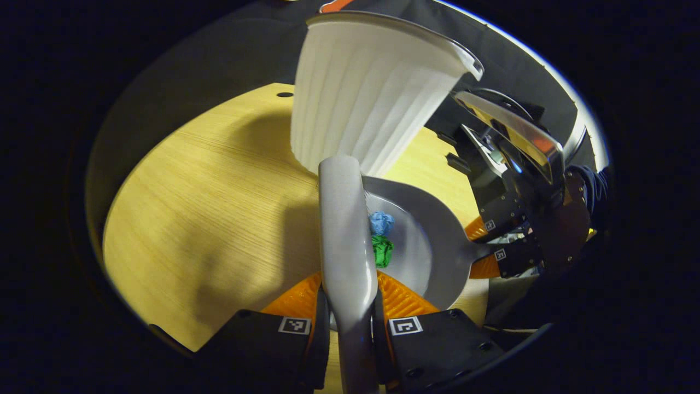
more distant: the spot at pixel x=303, y=175 or the small broom near x=344, y=240:
The spot at pixel x=303, y=175
depth to the spot at pixel x=339, y=192:
124 mm
the spot at pixel x=380, y=280 camera distance:
111 mm
distance from camera to the spot at pixel x=309, y=179:
225 mm
